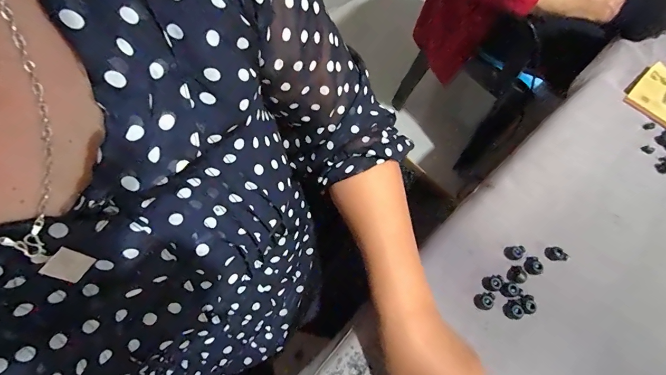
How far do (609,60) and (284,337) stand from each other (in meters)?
0.690

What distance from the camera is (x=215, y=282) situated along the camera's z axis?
0.243 m

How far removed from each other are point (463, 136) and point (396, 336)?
859mm

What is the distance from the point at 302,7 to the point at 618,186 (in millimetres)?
465

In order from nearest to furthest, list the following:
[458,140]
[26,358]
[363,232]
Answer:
[26,358], [363,232], [458,140]

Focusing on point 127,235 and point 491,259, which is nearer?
point 127,235

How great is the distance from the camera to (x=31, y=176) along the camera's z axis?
15.6 centimetres

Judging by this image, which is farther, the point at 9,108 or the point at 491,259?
the point at 491,259

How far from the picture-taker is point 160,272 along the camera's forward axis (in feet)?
0.689

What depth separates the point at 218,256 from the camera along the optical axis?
0.753 ft

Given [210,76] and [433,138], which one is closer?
[210,76]

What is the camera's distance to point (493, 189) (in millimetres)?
433

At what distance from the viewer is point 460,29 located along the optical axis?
840 millimetres

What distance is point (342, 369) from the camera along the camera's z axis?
1.080 feet

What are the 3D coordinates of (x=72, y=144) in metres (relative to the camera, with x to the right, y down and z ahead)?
(-0.127, -0.021, 0.165)

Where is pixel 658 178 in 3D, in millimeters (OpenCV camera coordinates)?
(437, -12, 457)

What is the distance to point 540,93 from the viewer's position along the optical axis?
0.792 meters

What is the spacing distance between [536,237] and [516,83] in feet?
1.806

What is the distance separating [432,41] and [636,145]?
0.568 metres

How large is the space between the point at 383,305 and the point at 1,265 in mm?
253

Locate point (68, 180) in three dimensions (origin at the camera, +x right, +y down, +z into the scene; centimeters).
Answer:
(-13.1, -0.4, 16.8)

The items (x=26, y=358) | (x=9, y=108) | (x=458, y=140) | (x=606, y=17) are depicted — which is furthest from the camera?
(x=458, y=140)

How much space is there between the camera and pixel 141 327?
0.696 ft
